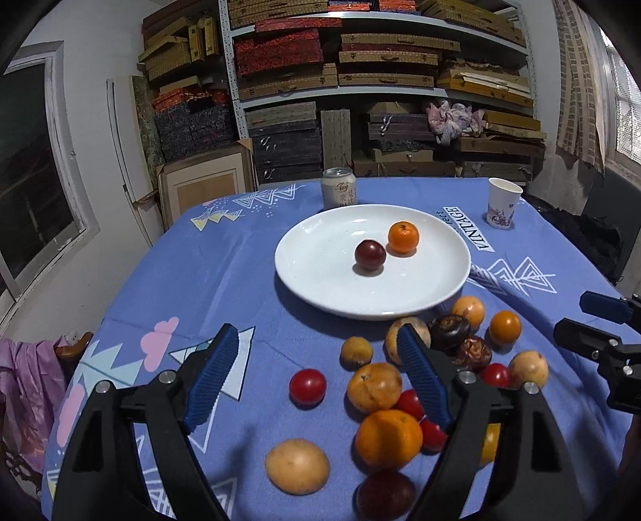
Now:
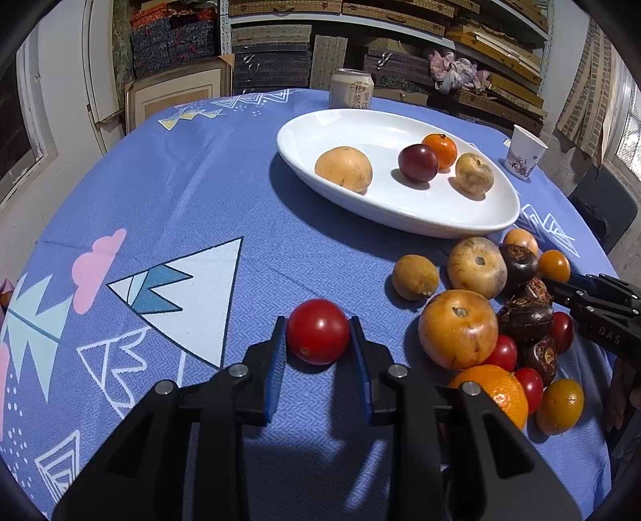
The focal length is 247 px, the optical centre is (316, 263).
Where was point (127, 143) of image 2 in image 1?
[168, 241]
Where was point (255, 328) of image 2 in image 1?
[258, 382]
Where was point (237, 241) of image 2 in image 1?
[251, 329]
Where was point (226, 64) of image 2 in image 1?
[246, 149]
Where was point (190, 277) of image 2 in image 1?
hidden
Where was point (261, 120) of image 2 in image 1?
[273, 222]
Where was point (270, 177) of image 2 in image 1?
[274, 280]
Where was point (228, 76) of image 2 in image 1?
[249, 160]
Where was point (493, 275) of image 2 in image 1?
hidden
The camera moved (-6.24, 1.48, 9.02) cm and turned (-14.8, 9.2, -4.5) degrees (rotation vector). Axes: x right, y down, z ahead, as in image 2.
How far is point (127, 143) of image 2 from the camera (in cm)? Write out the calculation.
Match in image 1: (168, 241)
Lens distortion: too large to triangulate
Depth ≈ 28.8 cm
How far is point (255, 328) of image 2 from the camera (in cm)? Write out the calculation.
Match in image 1: (258, 382)
Lens distortion: too large to triangulate
Depth ≈ 12.7 cm
